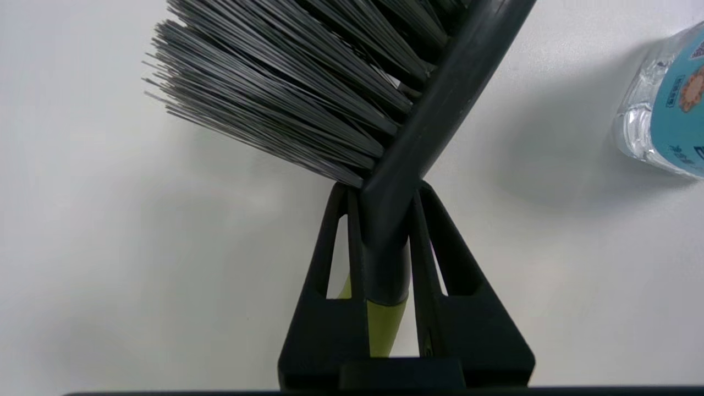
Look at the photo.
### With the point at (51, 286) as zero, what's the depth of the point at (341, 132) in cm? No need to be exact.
-9

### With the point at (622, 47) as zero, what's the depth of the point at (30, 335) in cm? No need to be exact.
6

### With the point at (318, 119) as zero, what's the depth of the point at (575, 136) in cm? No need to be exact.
5

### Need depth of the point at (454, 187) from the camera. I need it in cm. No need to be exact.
17

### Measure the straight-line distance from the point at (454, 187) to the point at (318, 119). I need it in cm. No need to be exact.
9

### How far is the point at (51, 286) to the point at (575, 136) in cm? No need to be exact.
29

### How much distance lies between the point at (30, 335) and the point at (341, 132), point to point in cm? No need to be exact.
24

